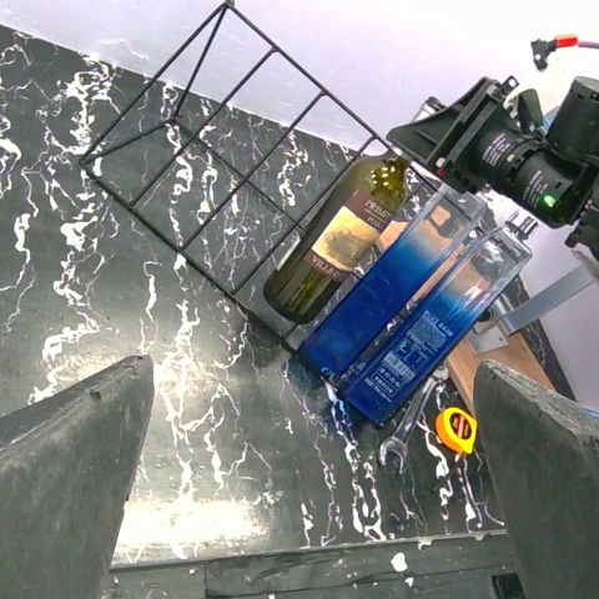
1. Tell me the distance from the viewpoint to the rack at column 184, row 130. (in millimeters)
812 mm.
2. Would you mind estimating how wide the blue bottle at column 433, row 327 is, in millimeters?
65 mm.
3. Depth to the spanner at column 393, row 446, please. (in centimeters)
68.4 cm.
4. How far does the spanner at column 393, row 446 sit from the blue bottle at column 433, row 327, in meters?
0.165 m.
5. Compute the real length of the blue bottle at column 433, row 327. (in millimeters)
288 mm.
